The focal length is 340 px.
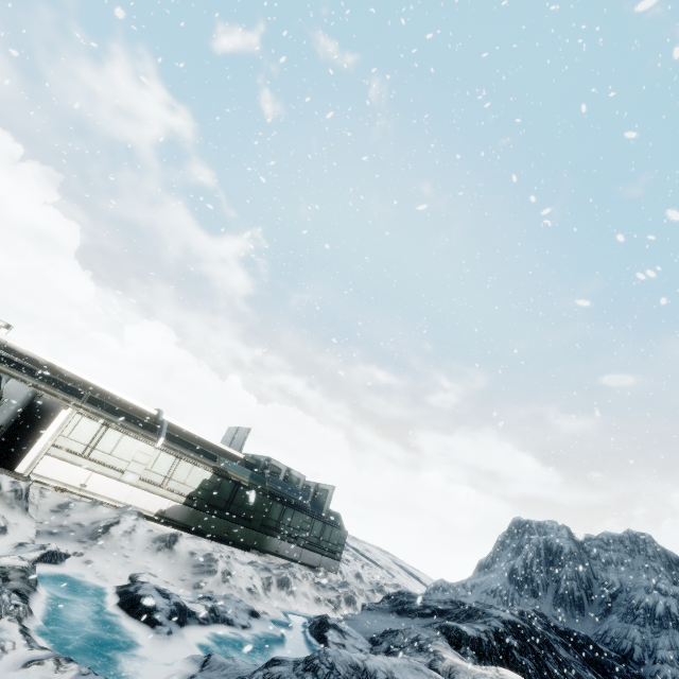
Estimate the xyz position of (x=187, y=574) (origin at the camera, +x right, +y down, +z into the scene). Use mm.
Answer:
(-4992, 7706, 11133)

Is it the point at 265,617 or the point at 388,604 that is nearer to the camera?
the point at 265,617

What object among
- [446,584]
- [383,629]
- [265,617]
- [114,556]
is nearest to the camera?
[114,556]

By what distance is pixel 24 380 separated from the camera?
13438 mm

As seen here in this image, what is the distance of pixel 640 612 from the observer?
72.5 feet

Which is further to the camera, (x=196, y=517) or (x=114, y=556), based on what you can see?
(x=196, y=517)

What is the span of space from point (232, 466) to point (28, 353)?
1109 cm

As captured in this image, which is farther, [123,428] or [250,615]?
[123,428]

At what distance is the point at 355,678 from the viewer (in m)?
3.98

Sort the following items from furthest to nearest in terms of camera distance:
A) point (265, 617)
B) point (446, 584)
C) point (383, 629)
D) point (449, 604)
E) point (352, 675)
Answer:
point (446, 584), point (449, 604), point (383, 629), point (265, 617), point (352, 675)

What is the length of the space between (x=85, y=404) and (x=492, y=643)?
1826 centimetres

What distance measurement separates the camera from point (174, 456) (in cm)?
1639

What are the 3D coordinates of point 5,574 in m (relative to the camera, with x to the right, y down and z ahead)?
(-6.33, 4.46, 6.44)

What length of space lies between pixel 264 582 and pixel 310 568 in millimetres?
8481

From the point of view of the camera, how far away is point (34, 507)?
11086mm

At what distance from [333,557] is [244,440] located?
995cm

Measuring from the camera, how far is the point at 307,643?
10.6m

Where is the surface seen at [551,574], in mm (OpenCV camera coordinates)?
(17505, 19435, 28078)

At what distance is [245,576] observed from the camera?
41.6 ft

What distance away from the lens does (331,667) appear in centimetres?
394

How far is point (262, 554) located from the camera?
1947cm

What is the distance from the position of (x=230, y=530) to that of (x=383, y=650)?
9.83 m

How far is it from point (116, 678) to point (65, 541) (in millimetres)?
6392
